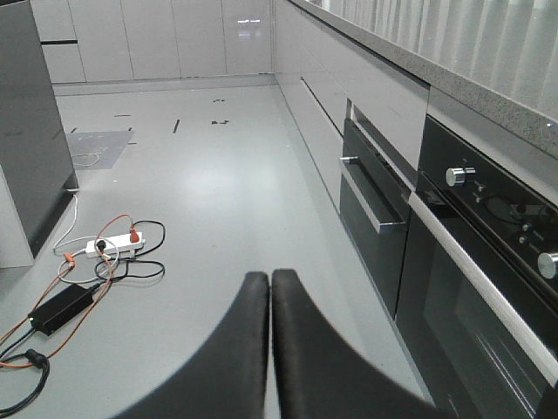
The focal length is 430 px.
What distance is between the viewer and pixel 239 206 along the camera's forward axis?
2012 millimetres

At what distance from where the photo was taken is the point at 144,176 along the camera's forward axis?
231.5cm

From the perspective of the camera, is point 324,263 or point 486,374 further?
point 324,263

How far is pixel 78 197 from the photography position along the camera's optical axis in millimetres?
2123

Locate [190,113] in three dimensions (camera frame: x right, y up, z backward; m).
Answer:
(-0.588, 0.593, -3.276)

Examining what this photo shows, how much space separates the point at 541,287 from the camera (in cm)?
56.4

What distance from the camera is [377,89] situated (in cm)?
114.5

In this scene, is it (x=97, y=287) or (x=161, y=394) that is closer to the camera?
(x=161, y=394)

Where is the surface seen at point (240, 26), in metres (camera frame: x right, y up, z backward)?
(-0.235, 1.406, -3.672)

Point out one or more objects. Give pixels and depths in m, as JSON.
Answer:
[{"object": "dark grey fridge", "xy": [31, 147], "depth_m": 1.740}, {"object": "floor", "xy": [218, 175], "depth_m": 2.321}, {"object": "oven fronts", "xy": [384, 200], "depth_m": 1.204}]

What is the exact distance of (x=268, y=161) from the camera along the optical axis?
246.6cm

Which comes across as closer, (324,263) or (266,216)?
(324,263)

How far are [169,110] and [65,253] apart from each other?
6.163 feet

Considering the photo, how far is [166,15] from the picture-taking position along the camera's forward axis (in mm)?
3548

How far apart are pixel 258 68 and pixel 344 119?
2509 mm

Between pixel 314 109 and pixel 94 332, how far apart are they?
1420 mm

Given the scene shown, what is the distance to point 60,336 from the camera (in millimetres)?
1325

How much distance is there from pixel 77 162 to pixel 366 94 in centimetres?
187.1
